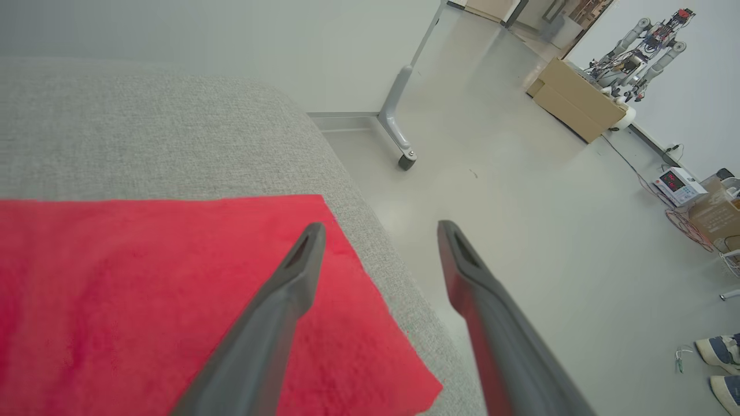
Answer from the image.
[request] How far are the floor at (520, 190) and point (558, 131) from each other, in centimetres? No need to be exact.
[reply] 98 centimetres or so.
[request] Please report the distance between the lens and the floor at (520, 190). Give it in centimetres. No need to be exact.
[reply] It's about 124 centimetres away.
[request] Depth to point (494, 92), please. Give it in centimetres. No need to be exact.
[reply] Close to 186 centimetres.
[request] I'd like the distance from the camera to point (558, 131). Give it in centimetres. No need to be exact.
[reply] Approximately 187 centimetres.
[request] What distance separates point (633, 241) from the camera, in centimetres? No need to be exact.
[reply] Close to 136 centimetres.
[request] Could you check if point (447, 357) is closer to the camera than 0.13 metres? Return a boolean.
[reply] False
